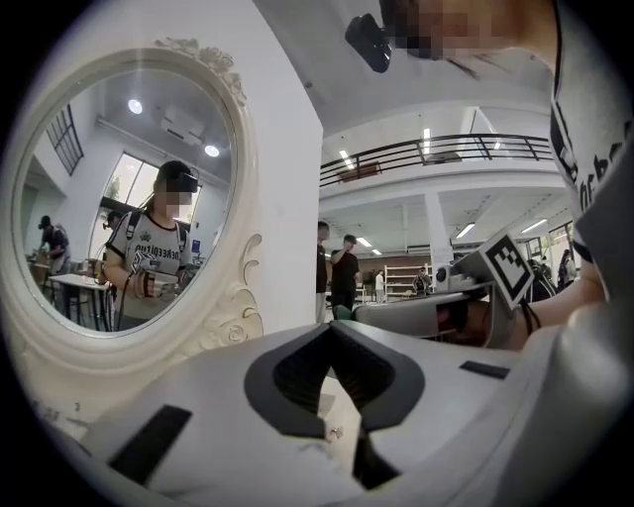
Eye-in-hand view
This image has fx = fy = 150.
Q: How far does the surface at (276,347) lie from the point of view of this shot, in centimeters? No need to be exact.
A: 7 centimeters
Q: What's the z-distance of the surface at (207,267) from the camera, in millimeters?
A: 229 millimeters
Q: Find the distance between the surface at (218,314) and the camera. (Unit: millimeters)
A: 238 millimeters
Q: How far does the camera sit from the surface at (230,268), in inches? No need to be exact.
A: 10 inches
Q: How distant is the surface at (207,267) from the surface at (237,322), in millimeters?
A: 126 millimeters
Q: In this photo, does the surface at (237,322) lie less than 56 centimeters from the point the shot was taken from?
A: yes
